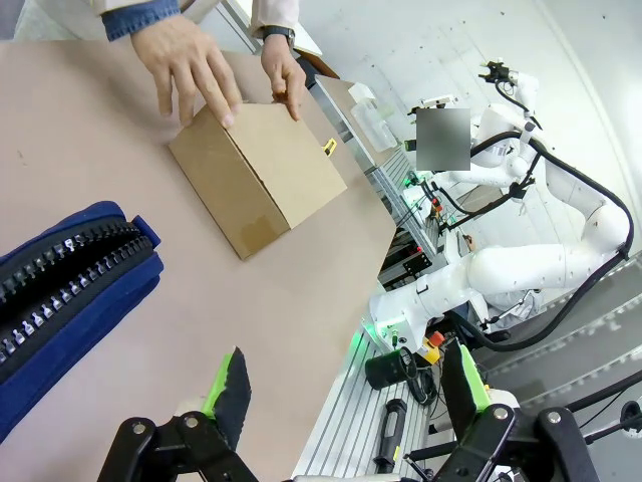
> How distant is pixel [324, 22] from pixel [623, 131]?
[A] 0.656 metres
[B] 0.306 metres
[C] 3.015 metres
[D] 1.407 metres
C
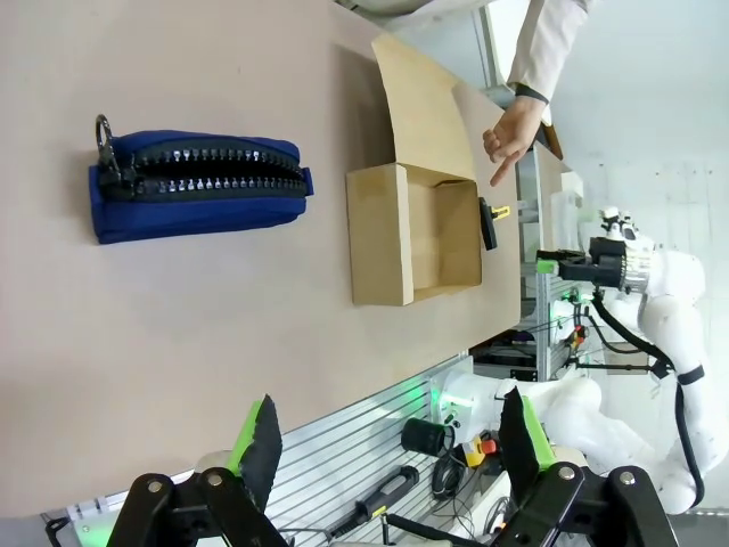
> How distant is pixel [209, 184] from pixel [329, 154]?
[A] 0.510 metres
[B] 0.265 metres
B
